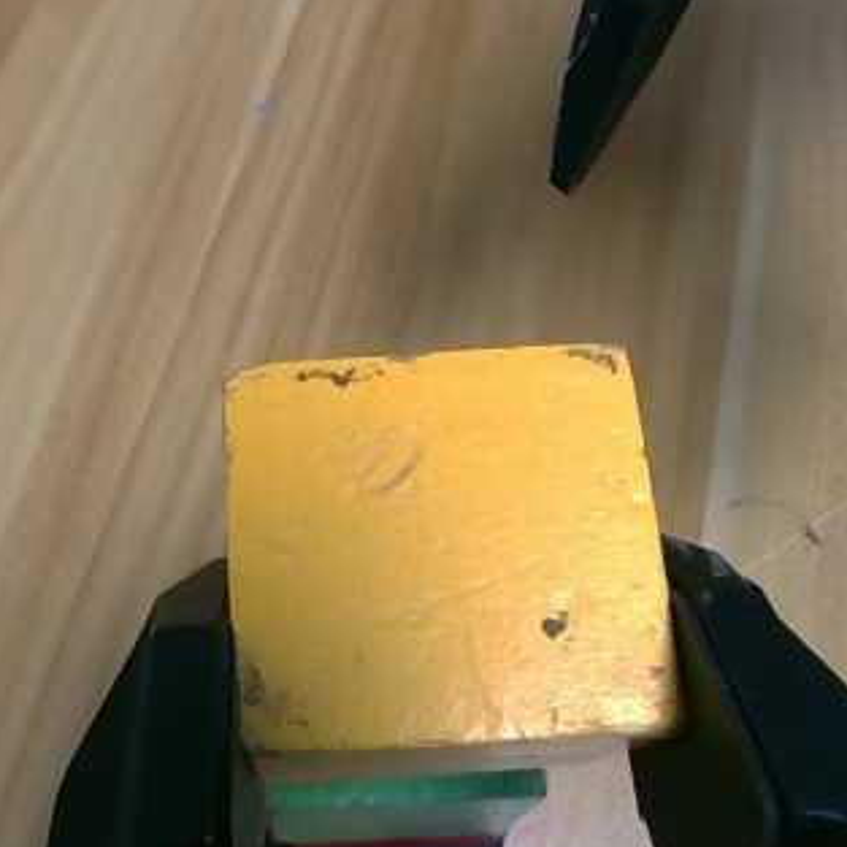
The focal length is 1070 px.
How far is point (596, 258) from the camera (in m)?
0.28
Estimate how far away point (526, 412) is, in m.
0.11
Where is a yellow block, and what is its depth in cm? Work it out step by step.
Pixel: (445, 566)
Edge pixels: (231, 576), (658, 547)
Span in pixels = sqrt((658 - 231)^2 + (576 - 547)^2) = 428 px
Physical span ≈ 4.2 cm
Distance = focal length * physical span / span in pixels = 1070 * 4.2 / 428 = 10.5 cm
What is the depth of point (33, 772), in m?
0.23
